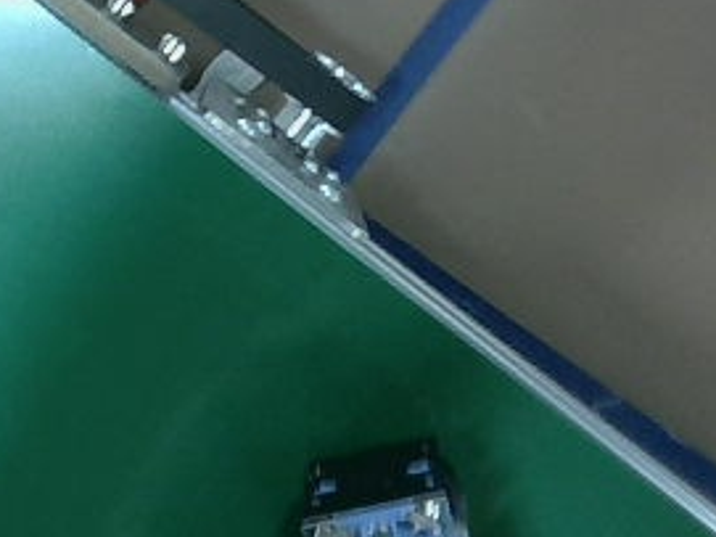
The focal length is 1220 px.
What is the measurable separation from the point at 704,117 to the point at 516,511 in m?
0.126

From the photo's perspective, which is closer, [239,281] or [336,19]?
[239,281]

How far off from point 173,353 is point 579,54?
144 mm

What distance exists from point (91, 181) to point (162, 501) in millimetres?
79

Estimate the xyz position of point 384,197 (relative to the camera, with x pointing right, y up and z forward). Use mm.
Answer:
(7, 20, 350)

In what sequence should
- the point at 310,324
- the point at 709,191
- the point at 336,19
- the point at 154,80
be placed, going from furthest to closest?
the point at 709,191 > the point at 336,19 > the point at 310,324 > the point at 154,80

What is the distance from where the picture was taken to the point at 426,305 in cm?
28.6

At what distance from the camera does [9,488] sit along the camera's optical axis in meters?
0.289

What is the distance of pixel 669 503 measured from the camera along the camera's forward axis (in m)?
0.303

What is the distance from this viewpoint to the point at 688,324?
36.8 cm

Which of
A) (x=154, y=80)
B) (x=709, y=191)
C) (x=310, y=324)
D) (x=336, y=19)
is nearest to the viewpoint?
(x=154, y=80)

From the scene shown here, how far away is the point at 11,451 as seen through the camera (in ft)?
0.940

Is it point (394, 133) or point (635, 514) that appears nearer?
point (635, 514)

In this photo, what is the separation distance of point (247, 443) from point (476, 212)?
104mm

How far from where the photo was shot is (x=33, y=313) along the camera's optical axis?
0.278 metres

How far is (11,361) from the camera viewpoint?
0.280 metres

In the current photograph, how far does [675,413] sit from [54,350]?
0.622 feet

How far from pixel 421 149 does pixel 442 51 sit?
0.092 ft

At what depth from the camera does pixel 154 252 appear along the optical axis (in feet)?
0.907

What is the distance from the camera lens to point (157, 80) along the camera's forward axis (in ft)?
0.865

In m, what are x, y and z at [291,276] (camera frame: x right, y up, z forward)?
(-0.015, -0.002, 0.280)

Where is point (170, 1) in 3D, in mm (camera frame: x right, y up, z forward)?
(-43, 62, 277)

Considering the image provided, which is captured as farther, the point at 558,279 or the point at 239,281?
the point at 558,279
